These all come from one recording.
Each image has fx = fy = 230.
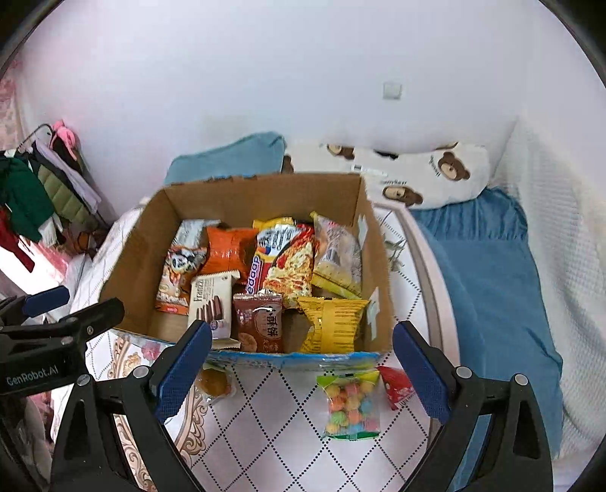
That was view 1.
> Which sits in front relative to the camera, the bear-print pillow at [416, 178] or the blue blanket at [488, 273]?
From the camera's viewpoint, the closer of the bear-print pillow at [416, 178] and the blue blanket at [488, 273] is the blue blanket.
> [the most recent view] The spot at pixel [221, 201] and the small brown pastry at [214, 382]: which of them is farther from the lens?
Depth comparison of the spot at pixel [221, 201] and the small brown pastry at [214, 382]: the farther is the spot at pixel [221, 201].
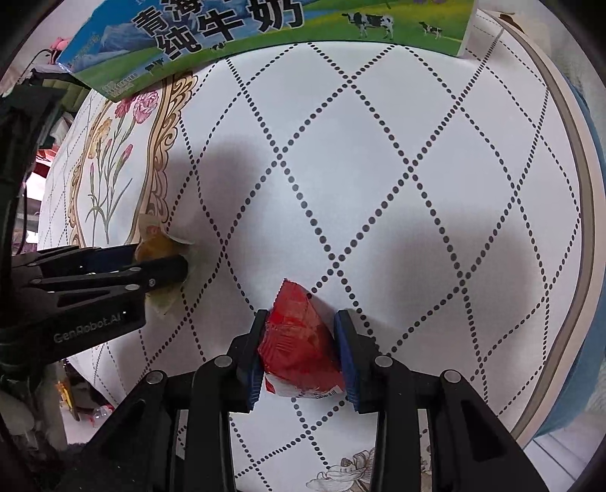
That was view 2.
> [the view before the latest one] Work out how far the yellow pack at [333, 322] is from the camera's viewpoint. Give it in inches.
The picture puts the yellow pack at [333, 322] at a depth of 9.5 inches.
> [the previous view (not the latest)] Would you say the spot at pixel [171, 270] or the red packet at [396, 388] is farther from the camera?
Between the spot at pixel [171, 270] and the red packet at [396, 388], the more distant from the lens is the spot at pixel [171, 270].
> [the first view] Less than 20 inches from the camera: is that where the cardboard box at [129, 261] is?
yes
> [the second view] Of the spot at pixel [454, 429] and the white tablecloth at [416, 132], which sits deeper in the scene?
Out of the spot at pixel [454, 429] and the white tablecloth at [416, 132], the one further from the camera is the white tablecloth at [416, 132].
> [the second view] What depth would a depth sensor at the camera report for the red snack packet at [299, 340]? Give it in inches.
The red snack packet at [299, 340] is at a depth of 3.5 inches.
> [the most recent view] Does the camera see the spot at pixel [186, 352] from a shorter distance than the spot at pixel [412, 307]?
no
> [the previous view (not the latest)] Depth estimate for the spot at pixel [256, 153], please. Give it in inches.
From where the picture was taken, the spot at pixel [256, 153] is about 39.3 inches away.
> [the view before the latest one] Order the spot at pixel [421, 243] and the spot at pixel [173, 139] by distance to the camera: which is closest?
Measured from the camera, the closer of the spot at pixel [421, 243] and the spot at pixel [173, 139] is the spot at pixel [421, 243].
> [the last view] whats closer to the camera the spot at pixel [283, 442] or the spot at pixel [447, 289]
In the depth comparison of the spot at pixel [283, 442] and the spot at pixel [447, 289], the closer one is the spot at pixel [447, 289].
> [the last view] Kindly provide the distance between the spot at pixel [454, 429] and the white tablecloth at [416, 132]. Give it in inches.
Measured point to point, the spot at pixel [454, 429] and the white tablecloth at [416, 132] are 4.4 inches apart.
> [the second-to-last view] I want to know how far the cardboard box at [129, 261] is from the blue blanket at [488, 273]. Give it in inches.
The actual distance between the cardboard box at [129, 261] and the blue blanket at [488, 273] is close to 38.7 inches.
